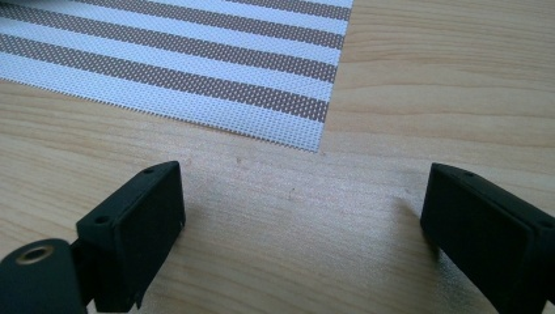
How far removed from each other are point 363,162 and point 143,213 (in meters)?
0.081

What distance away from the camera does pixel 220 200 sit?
0.347ft

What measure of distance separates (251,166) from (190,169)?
0.080 feet

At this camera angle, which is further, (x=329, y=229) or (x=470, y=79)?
(x=470, y=79)

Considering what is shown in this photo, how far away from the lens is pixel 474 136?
119 mm

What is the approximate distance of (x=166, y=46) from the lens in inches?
5.63

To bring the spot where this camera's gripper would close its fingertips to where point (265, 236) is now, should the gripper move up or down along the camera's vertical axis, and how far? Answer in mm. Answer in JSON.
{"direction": "down", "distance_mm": 21}

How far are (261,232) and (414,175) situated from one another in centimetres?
6.3

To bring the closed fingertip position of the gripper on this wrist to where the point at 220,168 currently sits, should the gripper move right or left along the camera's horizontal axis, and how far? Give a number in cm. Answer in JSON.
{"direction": "left", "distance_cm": 3.1}

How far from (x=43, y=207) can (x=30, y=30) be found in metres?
0.106

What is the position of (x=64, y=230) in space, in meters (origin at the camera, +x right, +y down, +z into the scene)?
(-0.076, 0.027, 0.101)

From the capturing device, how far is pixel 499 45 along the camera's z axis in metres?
0.145

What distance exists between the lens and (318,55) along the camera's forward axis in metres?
0.140

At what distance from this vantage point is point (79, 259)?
0.057 metres

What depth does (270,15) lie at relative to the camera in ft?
0.506

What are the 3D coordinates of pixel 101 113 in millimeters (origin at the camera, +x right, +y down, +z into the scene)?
(-77, -19, 125)

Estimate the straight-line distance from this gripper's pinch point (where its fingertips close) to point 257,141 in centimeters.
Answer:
2.2

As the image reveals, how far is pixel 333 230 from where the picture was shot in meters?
0.101

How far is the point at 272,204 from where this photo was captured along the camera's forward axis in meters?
0.105

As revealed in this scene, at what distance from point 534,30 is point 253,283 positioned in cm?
18.9

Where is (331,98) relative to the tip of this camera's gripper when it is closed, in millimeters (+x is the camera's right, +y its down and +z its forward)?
(16, -33, 15)

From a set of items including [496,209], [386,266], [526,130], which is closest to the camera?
[496,209]

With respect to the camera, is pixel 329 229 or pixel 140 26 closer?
pixel 329 229

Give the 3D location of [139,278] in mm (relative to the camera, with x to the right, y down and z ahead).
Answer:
(-31, 28, 64)

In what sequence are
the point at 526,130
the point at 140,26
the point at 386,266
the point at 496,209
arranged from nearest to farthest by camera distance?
the point at 496,209
the point at 386,266
the point at 526,130
the point at 140,26

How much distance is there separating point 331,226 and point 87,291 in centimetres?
7.3

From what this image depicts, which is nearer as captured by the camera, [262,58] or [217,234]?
[217,234]
